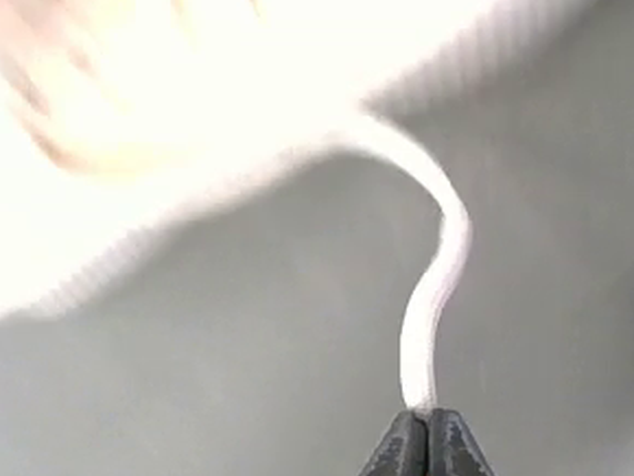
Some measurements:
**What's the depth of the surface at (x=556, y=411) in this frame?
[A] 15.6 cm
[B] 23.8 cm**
B

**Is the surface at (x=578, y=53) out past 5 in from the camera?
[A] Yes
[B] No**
A

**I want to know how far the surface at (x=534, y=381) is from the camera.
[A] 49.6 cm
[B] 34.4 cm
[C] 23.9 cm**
C

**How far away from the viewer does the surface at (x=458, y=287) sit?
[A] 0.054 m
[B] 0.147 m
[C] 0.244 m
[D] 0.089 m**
C

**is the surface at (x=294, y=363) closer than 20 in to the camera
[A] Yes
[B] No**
A

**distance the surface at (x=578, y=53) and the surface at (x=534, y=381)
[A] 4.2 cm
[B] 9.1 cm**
B

